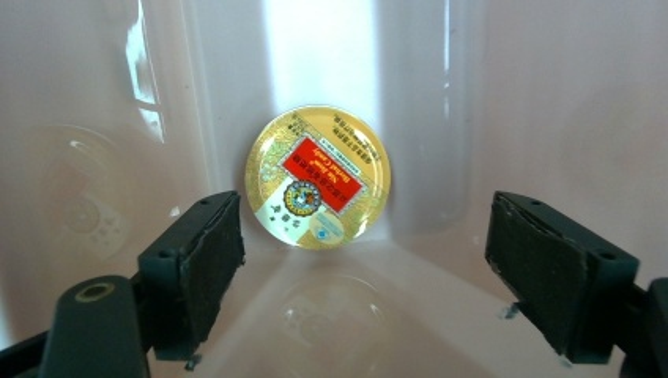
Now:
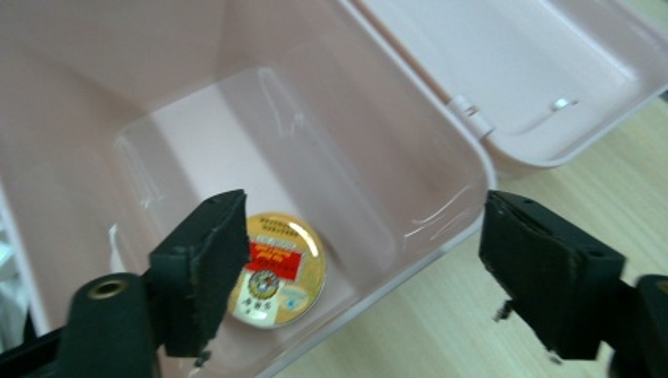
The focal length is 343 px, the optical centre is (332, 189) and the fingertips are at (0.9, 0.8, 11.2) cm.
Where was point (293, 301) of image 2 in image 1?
[326, 232]
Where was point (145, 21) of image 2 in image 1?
out of view
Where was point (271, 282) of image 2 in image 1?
[312, 201]
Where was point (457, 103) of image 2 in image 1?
out of view
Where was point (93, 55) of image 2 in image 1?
out of view
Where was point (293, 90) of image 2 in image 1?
out of view
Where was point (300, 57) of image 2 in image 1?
out of view
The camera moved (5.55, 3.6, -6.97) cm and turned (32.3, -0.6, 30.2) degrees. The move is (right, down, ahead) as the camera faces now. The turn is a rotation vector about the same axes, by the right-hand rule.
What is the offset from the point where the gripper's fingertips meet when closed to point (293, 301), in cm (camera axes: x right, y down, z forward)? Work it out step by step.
Same point in image 1: (326, 232)
Lens distortion: small
Without the rotation = (326, 232) rotated by (-32.3, 0.6, -30.2) degrees = (417, 454)
Shift in y = 454 - 301 = 153 px
Pixels from centre = 454 - 189 = 265 px
Depth = (focal length * move down - pixels from centre * move ahead) / shift = (343 * 3.6 - 265 * (-6.97)) / 153 = (1234.8 - (-1847.05)) / 153 = 3081.85 / 153 = 20.1 cm
Right of the camera = (x - centre x) * depth / focal length = (293 - 332) * 20.1 / 343 = -2.3 cm
Down from the camera = (y - centre y) * depth / focal length = (301 - 189) * 20.1 / 343 = 6.6 cm
From the fingertips = (right, down, depth) - fingertips = (-2.3, 6.6, 20.1) - (0.9, 0.8, 11.2) = (-3.2, 5.8, 8.9) cm
Between the fingers? no
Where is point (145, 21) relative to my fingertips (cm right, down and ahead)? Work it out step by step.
Same point in image 1: out of view, so can't triangulate
Depth by eye: about 21.0 cm
Right of the camera: about -11.6 cm
Down from the camera: about -10.4 cm
From the fingertips = (right, down, depth) - fingertips = (-11.6, -10.4, 21.0) - (0.9, 0.8, 11.2) = (-12.5, -11.2, 9.8) cm
Between the fingers? no
